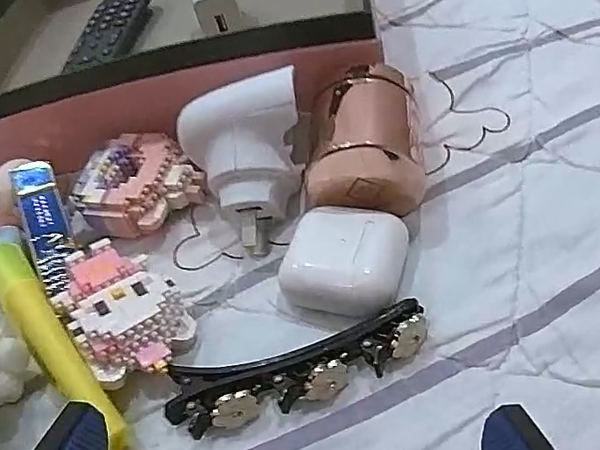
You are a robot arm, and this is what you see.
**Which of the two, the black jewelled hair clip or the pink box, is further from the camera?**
the pink box

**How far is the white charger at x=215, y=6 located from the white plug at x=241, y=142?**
11.9cm

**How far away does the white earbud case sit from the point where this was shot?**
18.6cm

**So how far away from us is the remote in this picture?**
32.0cm

